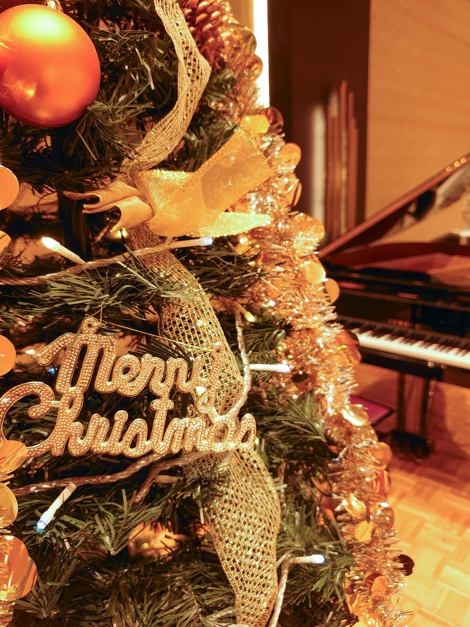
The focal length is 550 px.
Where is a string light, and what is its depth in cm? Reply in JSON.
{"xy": [55, 506], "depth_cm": 38.9}
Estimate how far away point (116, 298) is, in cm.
41.3
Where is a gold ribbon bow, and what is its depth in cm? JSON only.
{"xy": [190, 194], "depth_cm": 43.9}
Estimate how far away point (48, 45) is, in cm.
36.9
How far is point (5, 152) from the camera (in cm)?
39.9
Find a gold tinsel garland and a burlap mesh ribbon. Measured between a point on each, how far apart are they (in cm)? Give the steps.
Gold tinsel garland: pixel (316, 344), depth ≈ 58.6 cm
Burlap mesh ribbon: pixel (200, 325), depth ≈ 45.9 cm
Gap in the image plane ≈ 11.8 cm
Depth gap = 58.6 − 45.9 = 12.7 cm
Total distance = √(gap in the image plane² + depth gap²) = √(11.8² + 12.7²) = 17.3 cm
